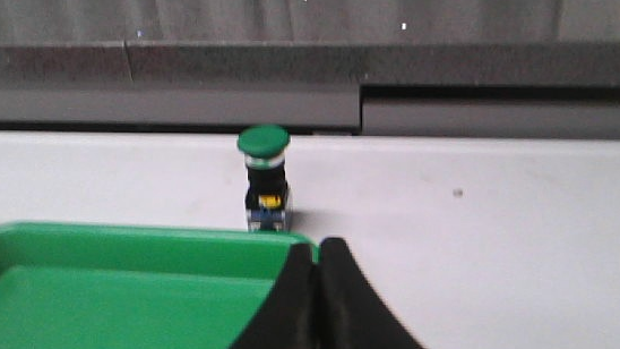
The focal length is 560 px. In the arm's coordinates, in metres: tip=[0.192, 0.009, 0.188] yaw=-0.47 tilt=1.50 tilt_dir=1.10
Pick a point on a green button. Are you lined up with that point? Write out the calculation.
Green button: at (264, 141)
Spot straight below the gripper: below the picture
Gap right in the picture: about -0.043 m
Gap up in the picture: about 0.265 m
Picture right, in the arm's axes = (cos(yaw), sin(yaw)) = (cos(-0.47), sin(-0.47)) = (0.892, -0.453)
Picture up, in the arm's axes = (-sin(yaw), cos(yaw)) = (0.453, 0.892)
Move = gap right * picture right + gap up * picture up = -0.043 * (0.892, -0.453) + 0.265 * (0.453, 0.892) = (0.082, 0.256) m
New position = tip + move = (0.192, 0.009) + (0.082, 0.256) = (0.274, 0.265) m
Length of the move = sqrt(0.082^2 + 0.256^2) = 0.269 m
Lined up (within 0.02 m)? 0.269 >= 0.02, so no
